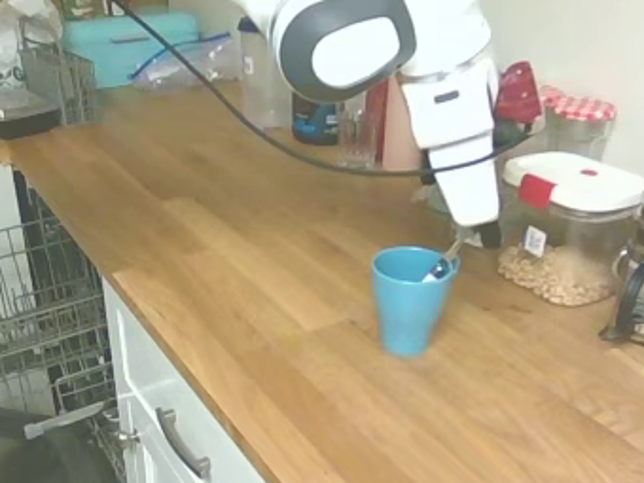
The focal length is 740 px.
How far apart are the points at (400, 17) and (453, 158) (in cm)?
12.0
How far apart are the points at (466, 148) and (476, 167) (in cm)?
1.7
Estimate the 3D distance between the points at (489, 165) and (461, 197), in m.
0.036
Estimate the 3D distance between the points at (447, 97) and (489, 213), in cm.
10.2
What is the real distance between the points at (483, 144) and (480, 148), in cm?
0.4
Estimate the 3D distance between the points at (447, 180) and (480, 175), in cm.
2.6
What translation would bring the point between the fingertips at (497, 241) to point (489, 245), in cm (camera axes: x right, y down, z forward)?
-1.0, 0.4, -0.6
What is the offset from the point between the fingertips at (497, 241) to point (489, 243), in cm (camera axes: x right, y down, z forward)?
-1.0, 0.2, -0.8
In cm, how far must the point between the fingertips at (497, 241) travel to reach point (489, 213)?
14.8
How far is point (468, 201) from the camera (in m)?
0.624
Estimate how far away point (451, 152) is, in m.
0.611
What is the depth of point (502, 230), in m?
0.740
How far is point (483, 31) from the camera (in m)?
0.609
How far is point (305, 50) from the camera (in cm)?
57.9
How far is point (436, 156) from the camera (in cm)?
61.6
